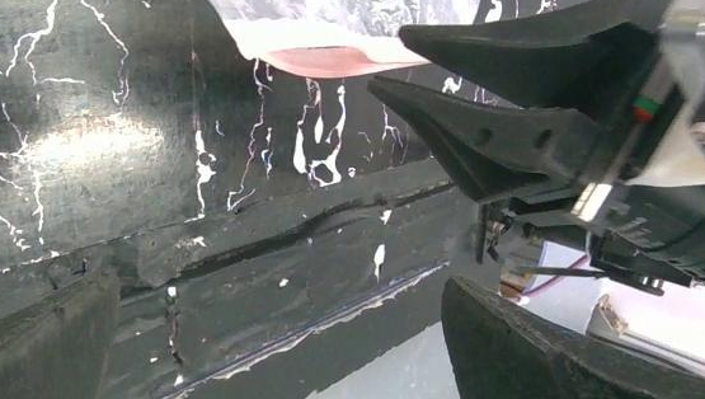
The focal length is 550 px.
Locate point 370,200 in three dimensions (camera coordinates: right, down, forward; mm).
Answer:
(11, 1, 375)

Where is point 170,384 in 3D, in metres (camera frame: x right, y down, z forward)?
(-0.099, 0.100, 0.285)

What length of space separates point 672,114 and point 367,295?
0.252 m

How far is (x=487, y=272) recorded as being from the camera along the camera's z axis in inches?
20.73

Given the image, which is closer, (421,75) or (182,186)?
(182,186)

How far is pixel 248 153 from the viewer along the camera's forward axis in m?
0.286

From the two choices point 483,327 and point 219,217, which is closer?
point 483,327

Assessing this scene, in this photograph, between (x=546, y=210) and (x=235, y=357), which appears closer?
(x=546, y=210)

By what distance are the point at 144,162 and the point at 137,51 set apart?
0.049m

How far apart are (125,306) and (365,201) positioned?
0.173m

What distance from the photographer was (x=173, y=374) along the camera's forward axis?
0.285m

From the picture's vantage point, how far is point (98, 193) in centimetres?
23.0

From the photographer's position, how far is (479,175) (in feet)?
0.837

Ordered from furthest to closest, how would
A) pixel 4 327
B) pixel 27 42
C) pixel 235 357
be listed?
pixel 235 357 > pixel 27 42 > pixel 4 327

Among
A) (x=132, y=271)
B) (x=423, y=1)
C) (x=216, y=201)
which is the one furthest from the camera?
(x=423, y=1)

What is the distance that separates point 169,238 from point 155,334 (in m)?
0.052

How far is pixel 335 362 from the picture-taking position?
388 mm

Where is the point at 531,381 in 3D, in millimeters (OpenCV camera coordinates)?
(31, 32, 99)

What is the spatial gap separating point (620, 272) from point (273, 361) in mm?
323

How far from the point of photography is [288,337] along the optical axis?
0.346 m

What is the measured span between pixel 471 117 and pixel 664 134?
6.8cm

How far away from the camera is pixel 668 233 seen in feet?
0.702

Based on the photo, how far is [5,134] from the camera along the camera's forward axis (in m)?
0.196
